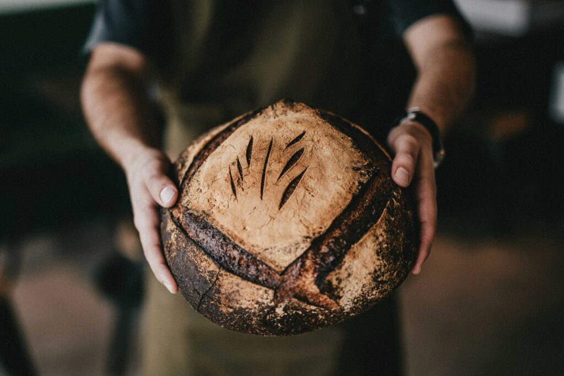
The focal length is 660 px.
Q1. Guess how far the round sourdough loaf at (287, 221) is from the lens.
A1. 63.0 cm.

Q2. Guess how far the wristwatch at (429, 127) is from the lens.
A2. 76.5 cm.

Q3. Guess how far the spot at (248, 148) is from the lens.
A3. 67.4 cm.

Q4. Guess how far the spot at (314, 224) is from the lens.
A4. 63.3 cm.

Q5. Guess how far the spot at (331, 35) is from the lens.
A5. 87.9 cm.

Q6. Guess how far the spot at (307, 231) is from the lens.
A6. 63.0 cm.

